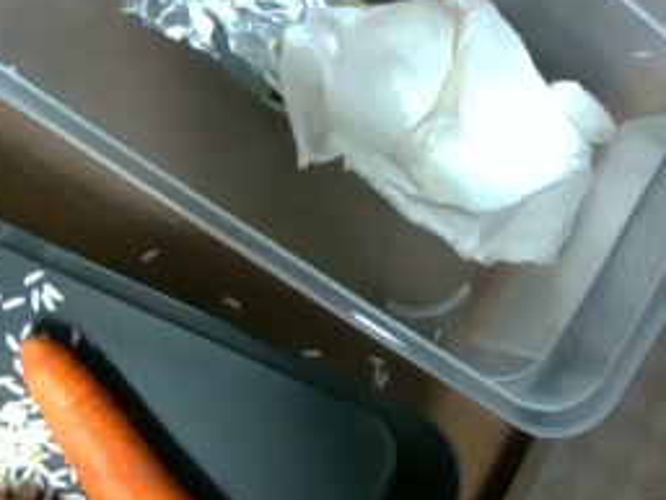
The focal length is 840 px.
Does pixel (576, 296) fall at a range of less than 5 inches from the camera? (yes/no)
no

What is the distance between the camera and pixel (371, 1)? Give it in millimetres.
Roughly 294 millimetres.

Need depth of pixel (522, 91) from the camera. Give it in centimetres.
Pixel (522, 91) sits about 27.0 centimetres away.

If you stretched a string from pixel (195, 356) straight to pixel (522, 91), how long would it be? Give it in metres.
Somewhere around 0.138 metres.

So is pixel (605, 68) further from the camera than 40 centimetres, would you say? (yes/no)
no

